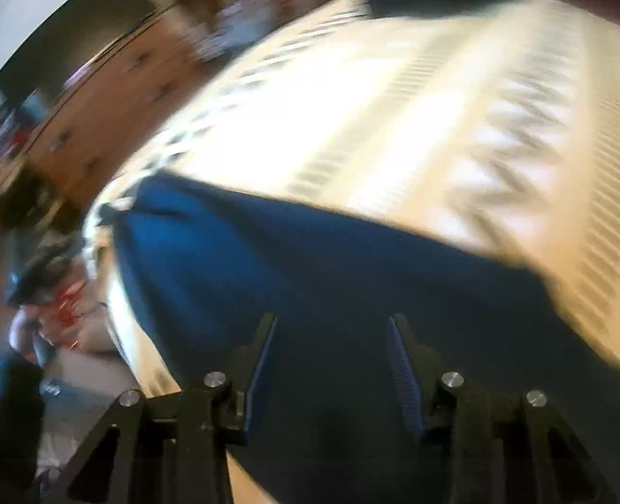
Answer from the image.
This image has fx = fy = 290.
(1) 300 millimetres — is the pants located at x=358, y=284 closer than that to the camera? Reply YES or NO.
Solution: YES
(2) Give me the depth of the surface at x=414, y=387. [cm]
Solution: 7.6
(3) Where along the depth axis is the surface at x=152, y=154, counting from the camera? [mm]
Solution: 506
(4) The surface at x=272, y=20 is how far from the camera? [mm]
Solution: 1109
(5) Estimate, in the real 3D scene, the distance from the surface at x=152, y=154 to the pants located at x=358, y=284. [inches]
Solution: 19.7
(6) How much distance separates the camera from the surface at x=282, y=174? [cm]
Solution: 34.2
